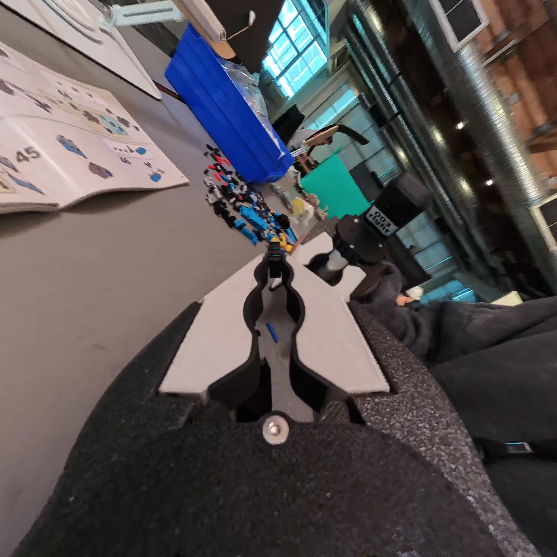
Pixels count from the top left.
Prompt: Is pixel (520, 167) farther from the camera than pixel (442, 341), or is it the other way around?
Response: pixel (520, 167)

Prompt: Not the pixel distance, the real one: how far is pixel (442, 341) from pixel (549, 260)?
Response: 4.32 meters

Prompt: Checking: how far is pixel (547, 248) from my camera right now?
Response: 3.01 meters

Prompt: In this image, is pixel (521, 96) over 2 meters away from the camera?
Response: yes

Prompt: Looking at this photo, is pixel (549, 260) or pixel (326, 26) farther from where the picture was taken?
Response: pixel (326, 26)

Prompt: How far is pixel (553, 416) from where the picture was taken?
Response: 0.20 meters

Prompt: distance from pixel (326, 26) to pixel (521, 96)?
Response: 3.60 meters

